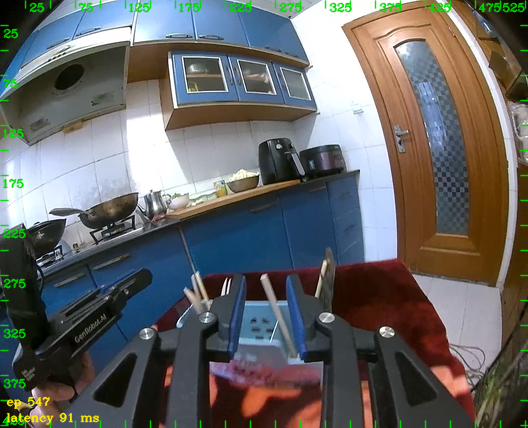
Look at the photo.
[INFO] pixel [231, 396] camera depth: 20 centimetres.
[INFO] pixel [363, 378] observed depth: 18 centimetres.
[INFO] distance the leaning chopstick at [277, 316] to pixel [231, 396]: 14 centimetres.
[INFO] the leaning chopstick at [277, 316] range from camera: 23 centimetres.
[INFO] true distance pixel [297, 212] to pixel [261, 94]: 77 centimetres.
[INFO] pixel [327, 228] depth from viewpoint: 118 centimetres.
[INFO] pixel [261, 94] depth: 106 centimetres.
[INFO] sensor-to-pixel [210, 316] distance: 8 centimetres.
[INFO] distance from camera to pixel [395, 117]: 95 centimetres.
